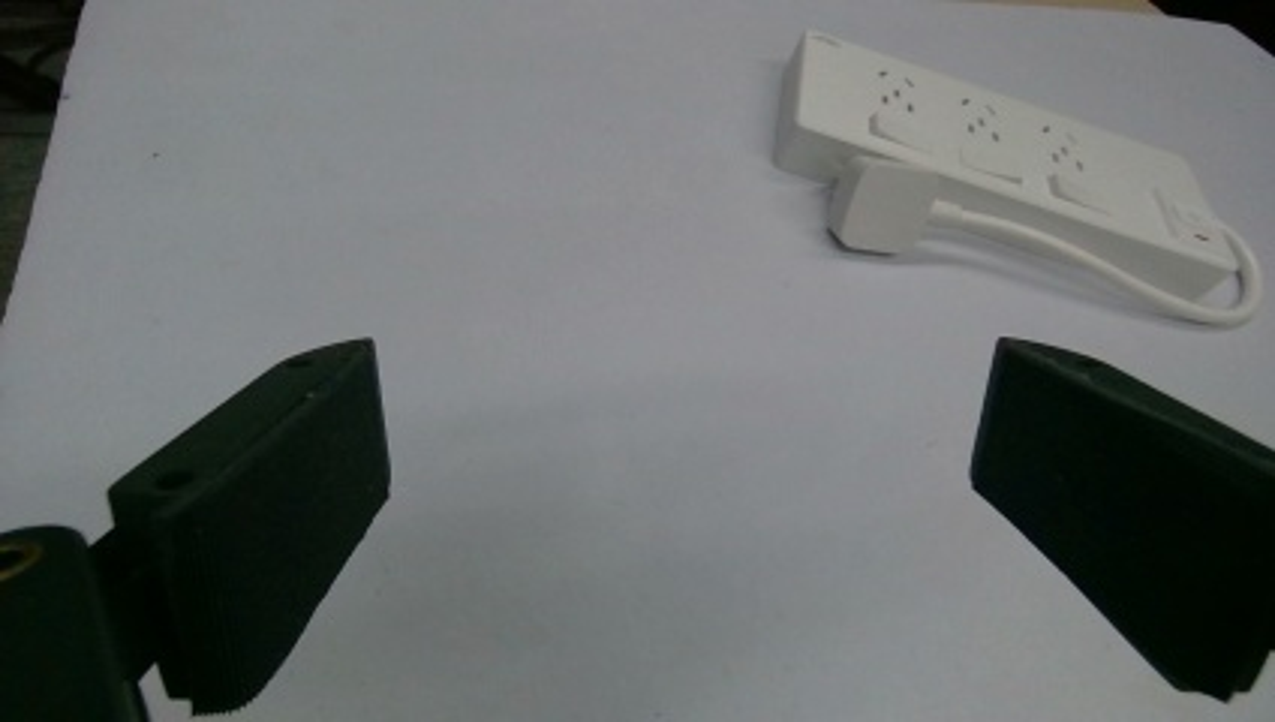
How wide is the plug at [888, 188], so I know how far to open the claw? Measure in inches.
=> 1.6 inches.
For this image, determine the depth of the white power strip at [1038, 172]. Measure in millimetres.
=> 301 millimetres.
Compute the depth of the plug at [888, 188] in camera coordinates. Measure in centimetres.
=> 25.9 centimetres.
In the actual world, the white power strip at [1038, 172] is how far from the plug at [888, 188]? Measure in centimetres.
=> 9.8 centimetres.
